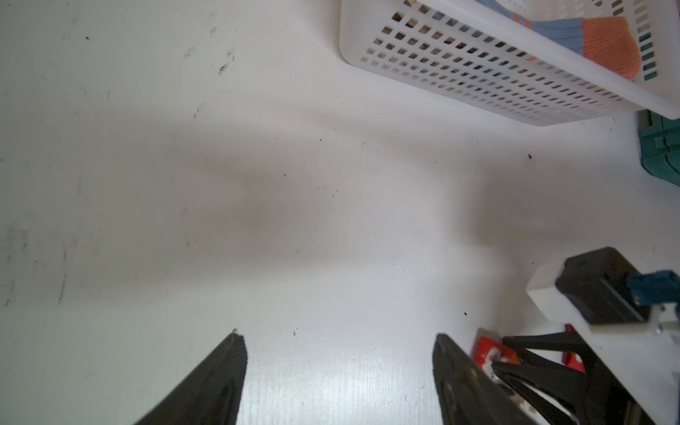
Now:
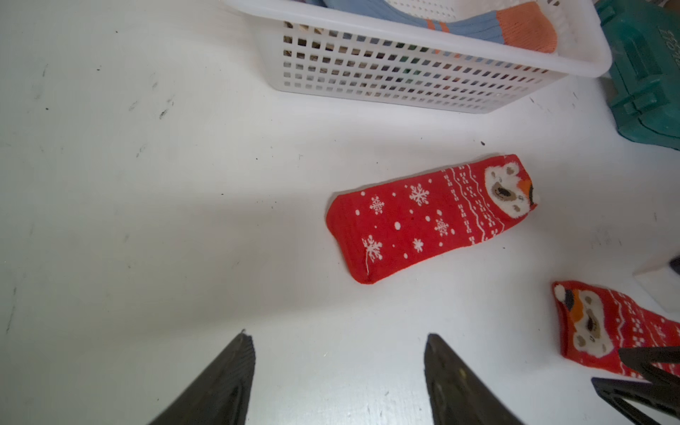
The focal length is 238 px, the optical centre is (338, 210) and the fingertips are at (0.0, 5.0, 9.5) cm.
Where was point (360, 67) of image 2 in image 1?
[447, 58]
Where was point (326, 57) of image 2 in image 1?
[422, 41]
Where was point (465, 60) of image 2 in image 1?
[554, 73]
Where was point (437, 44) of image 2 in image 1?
[538, 51]
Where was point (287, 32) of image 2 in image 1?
[401, 10]
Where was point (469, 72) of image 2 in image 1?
[549, 84]
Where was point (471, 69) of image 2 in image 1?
[553, 82]
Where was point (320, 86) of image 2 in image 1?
[398, 69]
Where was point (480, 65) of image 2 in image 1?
[564, 81]
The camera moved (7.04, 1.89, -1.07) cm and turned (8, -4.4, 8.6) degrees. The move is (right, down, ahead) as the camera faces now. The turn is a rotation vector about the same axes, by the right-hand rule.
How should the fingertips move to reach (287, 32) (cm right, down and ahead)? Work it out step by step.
Match in image 1: (401, 10)
Lens distortion: small
With the camera's turn undone = (401, 10) rotated by (-8, 4.4, -8.6) degrees = (387, 51)
Disparity in x = 387 - 287 = 100 px
Pixels from centre = 387 - 338 = 49 px
Depth = (focal length · move right - pixels from centre · move ahead) / disparity = (238 · 7.04 - 49 · (-1.07)) / 100 = (1675.52 - (-52.43)) / 100 = 1727.95 / 100 = 17.3 cm
Right of the camera ≈ -3.7 cm
Down from the camera ≈ -12.2 cm
From the fingertips = (right, down, depth) - fingertips = (-3.7, -12.2, 17.3) - (0.0, 5.0, 9.5) = (-3.7, -17.2, 7.8) cm
Is that point where the fingertips would close? no
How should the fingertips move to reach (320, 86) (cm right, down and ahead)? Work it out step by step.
Match in image 1: (398, 69)
Lens distortion: small
With the camera's turn undone = (398, 69) rotated by (-8, 4.4, -8.6) degrees = (394, 100)
Disparity in x = 394 - 320 = 74 px
Pixels from centre = 394 - 338 = 56 px
Depth = (focal length · move right - pixels from centre · move ahead) / disparity = (238 · 7.04 - 56 · (-1.07)) / 74 = (1675.52 - (-59.92)) / 74 = 1735.44 / 74 = 23.5 cm
Right of the camera ≈ -1.8 cm
Down from the camera ≈ -11.5 cm
From the fingertips = (right, down, depth) - fingertips = (-1.8, -11.5, 23.5) - (0.0, 5.0, 9.5) = (-1.8, -16.5, 14.0) cm
Is that point where the fingertips would close? no
